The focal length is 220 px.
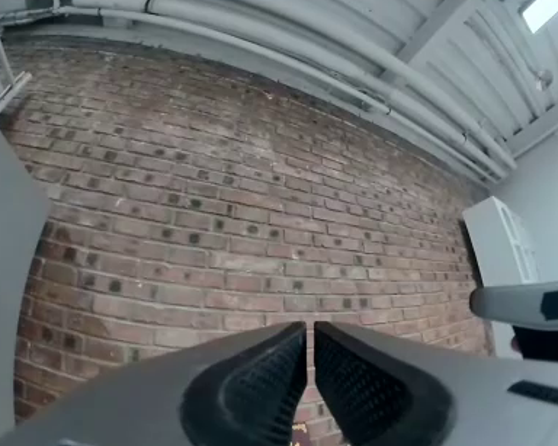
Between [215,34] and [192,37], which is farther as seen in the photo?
[192,37]

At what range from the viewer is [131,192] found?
25.31 inches

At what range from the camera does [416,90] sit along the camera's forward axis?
1.27m

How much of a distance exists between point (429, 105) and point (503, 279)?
1392 millimetres

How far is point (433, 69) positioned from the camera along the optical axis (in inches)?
47.01

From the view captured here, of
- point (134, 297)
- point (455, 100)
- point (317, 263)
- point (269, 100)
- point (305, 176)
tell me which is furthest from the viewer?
point (455, 100)

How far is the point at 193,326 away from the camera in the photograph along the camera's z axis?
565 millimetres

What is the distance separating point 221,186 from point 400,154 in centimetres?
123.4

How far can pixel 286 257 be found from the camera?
743mm

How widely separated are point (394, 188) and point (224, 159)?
0.93 meters

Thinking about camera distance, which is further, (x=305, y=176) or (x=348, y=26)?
(x=348, y=26)

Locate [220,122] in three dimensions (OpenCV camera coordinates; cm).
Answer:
(-26.0, -42.8, 88.1)

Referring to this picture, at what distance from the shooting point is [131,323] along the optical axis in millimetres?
510

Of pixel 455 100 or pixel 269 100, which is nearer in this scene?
pixel 269 100

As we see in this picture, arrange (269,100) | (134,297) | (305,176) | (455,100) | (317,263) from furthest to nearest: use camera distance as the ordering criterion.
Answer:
(455,100) > (269,100) > (305,176) > (317,263) > (134,297)

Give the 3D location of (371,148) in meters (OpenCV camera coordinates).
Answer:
(0.560, -0.455, 1.215)

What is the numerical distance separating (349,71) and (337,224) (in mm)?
882

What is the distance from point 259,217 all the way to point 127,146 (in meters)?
0.55

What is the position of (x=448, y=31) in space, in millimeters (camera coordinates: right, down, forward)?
(1008, -1182, 813)

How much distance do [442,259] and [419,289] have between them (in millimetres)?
334

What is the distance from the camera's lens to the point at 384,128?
1405mm

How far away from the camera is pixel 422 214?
1.14 metres

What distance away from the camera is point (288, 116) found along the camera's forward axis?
105.4 cm
